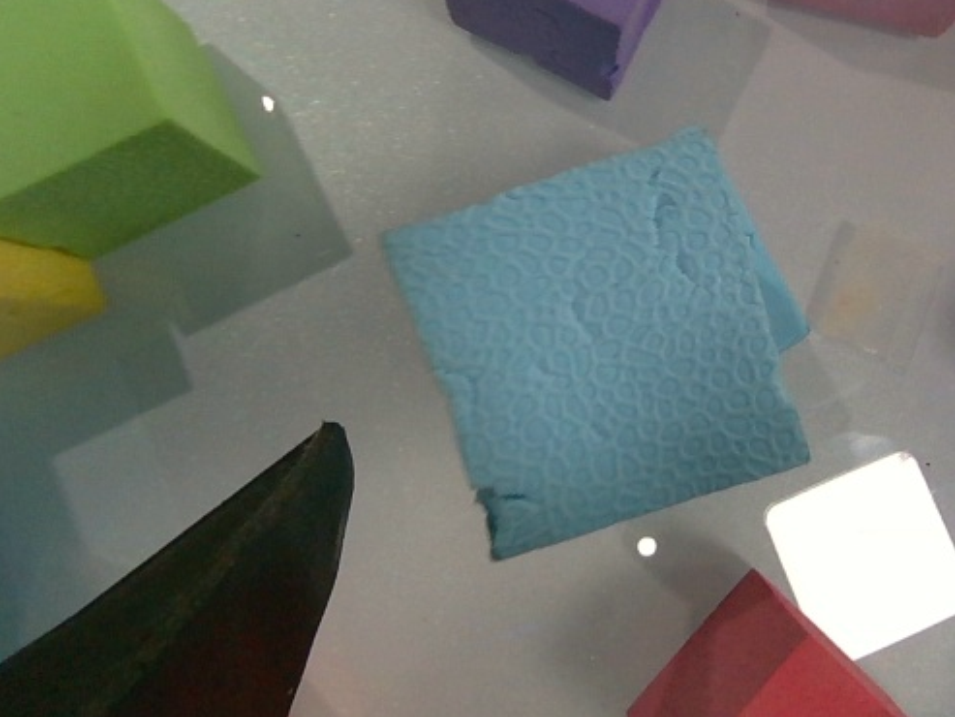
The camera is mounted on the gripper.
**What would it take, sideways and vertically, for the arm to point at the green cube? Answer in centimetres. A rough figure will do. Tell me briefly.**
13 centimeters to the left and 1 centimeter up.

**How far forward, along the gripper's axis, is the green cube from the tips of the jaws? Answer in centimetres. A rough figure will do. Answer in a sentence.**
I'd say 11 centimeters.

